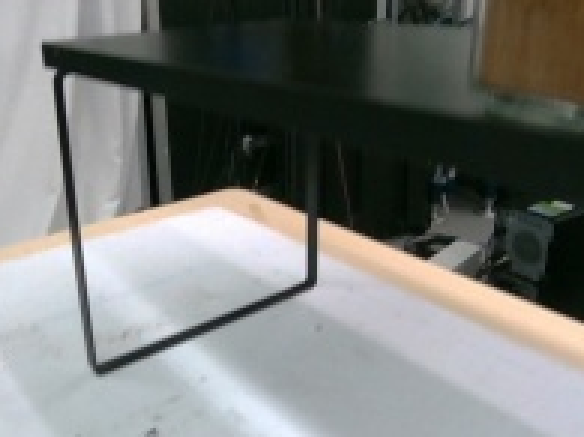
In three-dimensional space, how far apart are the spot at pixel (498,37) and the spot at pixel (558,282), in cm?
About 162.9 centimetres.
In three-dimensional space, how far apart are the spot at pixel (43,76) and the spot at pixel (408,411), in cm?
About 165.4 centimetres.
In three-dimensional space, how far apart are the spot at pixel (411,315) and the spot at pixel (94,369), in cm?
About 23.5 centimetres.
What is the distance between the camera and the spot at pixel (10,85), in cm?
About 173.6 centimetres.
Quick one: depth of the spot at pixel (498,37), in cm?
About 15.8 centimetres.
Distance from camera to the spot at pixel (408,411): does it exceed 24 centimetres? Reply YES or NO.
YES.
